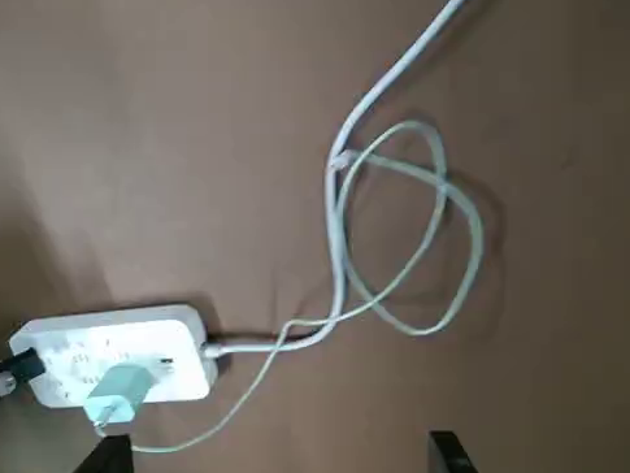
**Question:** Which direction and how far sideways to align the fingertips with the phone charger near (x=120, y=391) (cm)?
**Answer:** 15.6 centimetres to the left.

**Question:** Along the gripper's forward direction, how far do the fingertips have left to the phone charger near (x=120, y=391) (cm)?
**Answer:** 26.0 centimetres.

